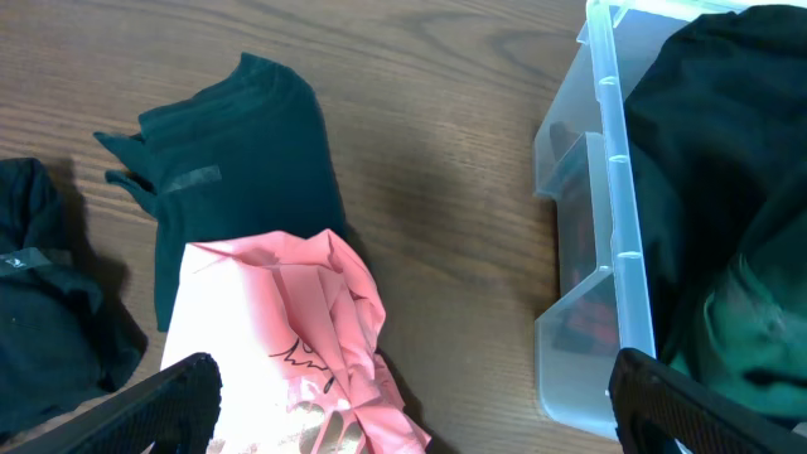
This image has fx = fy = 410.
(1) Distance, please: fingertips to the unpacked pink garment at [279, 309].
Solution: Roughly 0.135m
(2) Give the along-axis distance from the fingertip plane to the dark teal garment at [225, 157].
Solution: Roughly 0.206m
(3) The dark teal garment at [225, 157] right of the gripper?
Solution: No
